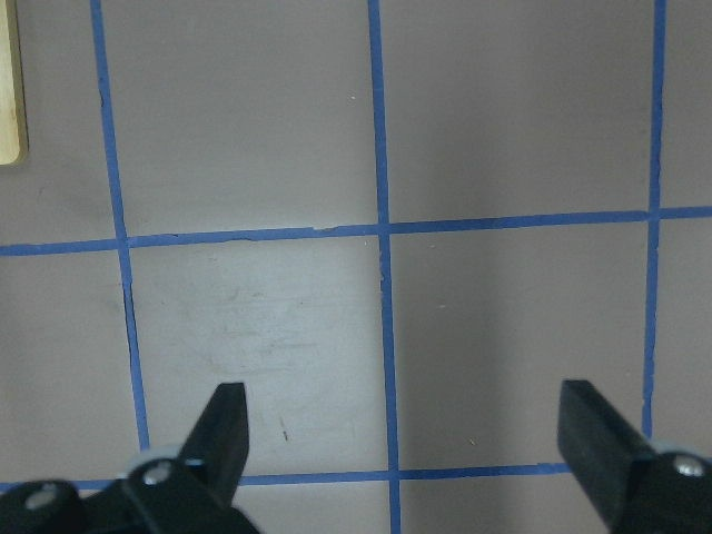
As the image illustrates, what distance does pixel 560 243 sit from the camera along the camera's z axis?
18.21 inches

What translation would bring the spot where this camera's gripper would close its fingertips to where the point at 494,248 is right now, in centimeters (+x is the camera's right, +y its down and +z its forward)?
(10.4, -5.3, 30.5)

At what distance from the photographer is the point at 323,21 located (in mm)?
439

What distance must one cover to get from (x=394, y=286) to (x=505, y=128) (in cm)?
16.8

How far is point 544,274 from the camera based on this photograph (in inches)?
18.39

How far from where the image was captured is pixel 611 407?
0.409 feet

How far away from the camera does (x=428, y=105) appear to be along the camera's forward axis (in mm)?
447

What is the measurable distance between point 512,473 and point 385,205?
0.926 ft

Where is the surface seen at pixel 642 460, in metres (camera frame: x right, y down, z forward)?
(0.056, 0.040, 0.106)

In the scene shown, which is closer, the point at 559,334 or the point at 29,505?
the point at 29,505

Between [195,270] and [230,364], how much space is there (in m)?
0.093

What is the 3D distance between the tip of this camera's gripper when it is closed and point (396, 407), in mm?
343

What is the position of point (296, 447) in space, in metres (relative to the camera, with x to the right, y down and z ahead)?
(-0.065, 0.174, 0.496)

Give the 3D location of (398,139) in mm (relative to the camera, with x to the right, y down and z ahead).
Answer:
(29, -109, 452)

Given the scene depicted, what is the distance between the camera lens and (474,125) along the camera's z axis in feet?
1.473

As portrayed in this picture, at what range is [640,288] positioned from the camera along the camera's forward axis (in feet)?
1.533

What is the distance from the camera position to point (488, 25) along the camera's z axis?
1.432ft

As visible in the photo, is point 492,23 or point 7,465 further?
point 7,465

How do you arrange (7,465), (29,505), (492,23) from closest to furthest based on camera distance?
1. (29,505)
2. (492,23)
3. (7,465)

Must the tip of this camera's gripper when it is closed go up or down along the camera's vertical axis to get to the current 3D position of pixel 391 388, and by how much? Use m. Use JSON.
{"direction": "down", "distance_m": 0.077}

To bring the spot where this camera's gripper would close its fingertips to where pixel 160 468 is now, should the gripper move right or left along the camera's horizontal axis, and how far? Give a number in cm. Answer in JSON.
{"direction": "left", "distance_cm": 5.1}

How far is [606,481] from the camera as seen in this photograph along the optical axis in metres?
0.115

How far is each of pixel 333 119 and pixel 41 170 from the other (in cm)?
26.4

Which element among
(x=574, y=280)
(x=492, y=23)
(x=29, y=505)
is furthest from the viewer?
(x=574, y=280)

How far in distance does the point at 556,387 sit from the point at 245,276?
0.305 metres

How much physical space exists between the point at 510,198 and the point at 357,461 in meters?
0.283
